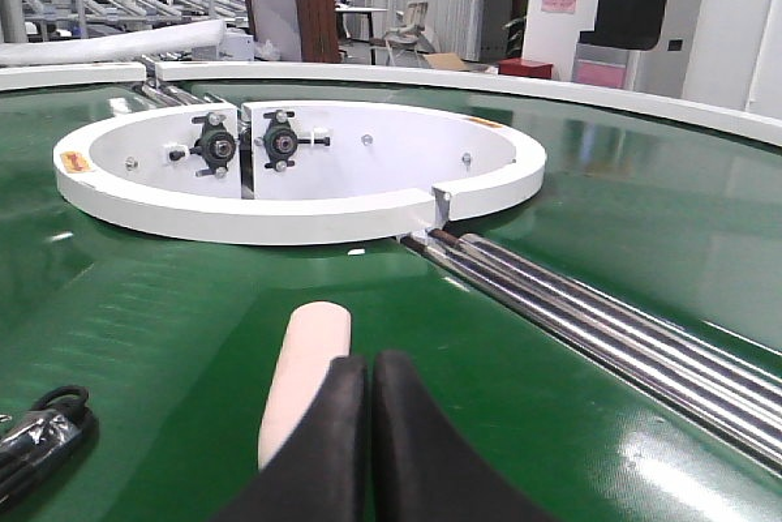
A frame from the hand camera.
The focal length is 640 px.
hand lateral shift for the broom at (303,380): left: 29 millimetres
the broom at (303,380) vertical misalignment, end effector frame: down: 114 millimetres
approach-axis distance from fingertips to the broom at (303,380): 179 millimetres
